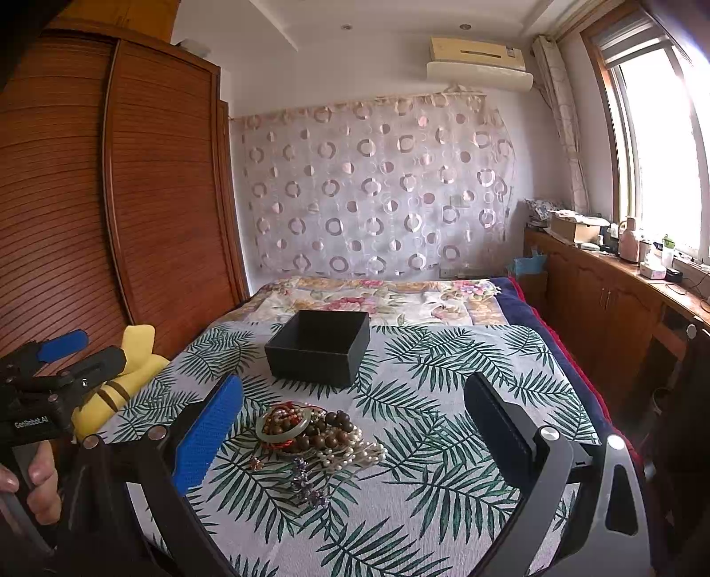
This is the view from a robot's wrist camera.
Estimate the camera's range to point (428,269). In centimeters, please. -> 220 centimeters.
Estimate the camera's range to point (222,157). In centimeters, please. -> It's roughly 125 centimeters from the lens.
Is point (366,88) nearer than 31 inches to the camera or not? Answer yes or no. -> No
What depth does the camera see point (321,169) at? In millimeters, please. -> Approximately 2035 millimeters.
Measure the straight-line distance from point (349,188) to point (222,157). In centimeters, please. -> The distance is about 107 centimeters.
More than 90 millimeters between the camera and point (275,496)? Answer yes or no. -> Yes
